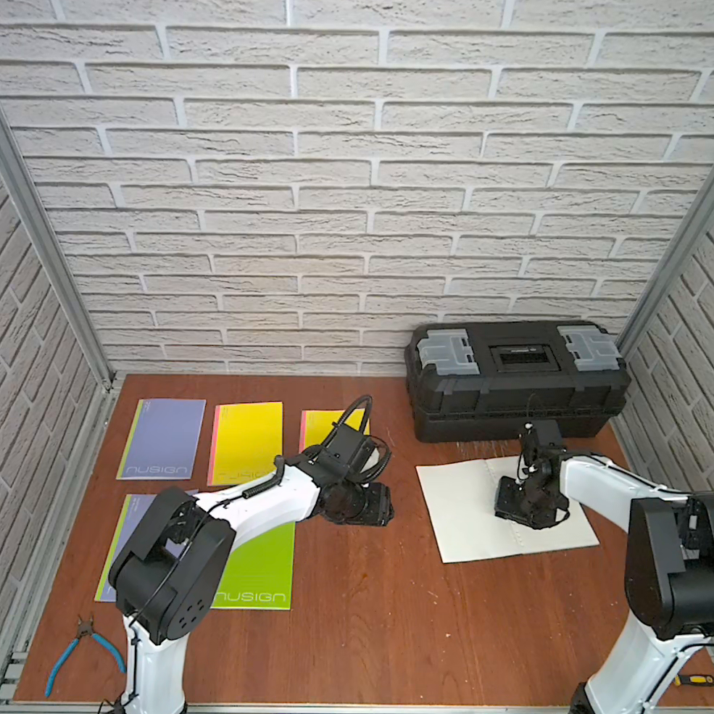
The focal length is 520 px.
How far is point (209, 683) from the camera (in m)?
0.82
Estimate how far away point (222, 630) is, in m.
0.87
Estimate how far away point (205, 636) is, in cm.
85.9
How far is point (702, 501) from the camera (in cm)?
52.9
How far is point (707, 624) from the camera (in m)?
0.53
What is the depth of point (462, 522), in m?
0.99
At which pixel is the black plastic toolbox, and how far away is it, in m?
(481, 380), 0.990 m
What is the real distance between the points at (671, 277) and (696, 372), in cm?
19.8
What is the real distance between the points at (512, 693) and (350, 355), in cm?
75.3
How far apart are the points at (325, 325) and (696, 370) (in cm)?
72.5
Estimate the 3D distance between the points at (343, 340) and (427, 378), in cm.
26.9
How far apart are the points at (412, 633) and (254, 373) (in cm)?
68.5
